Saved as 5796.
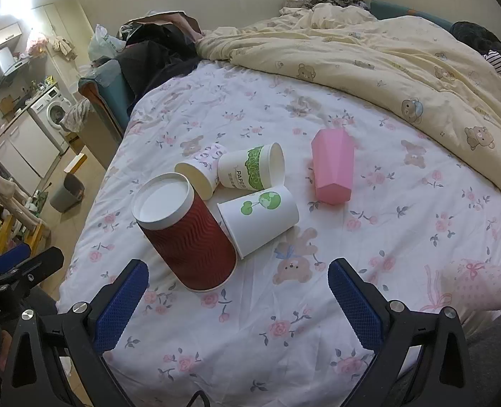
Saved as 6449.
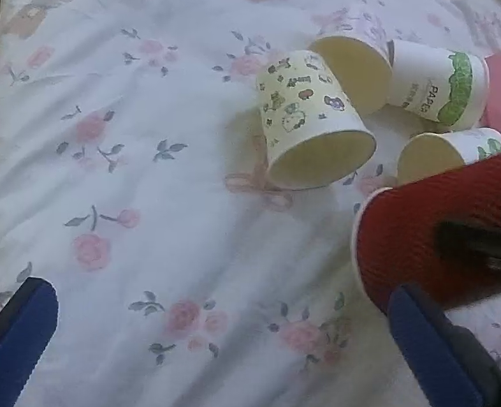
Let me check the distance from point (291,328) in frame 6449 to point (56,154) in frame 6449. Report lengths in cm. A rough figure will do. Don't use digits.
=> seventeen centimetres
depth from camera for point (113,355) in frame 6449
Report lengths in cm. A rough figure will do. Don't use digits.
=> eighteen centimetres
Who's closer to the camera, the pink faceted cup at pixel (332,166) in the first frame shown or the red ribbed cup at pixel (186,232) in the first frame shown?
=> the red ribbed cup
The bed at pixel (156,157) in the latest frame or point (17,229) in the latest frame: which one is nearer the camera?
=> point (17,229) in the latest frame
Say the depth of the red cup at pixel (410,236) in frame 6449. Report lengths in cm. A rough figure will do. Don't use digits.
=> eighteen centimetres
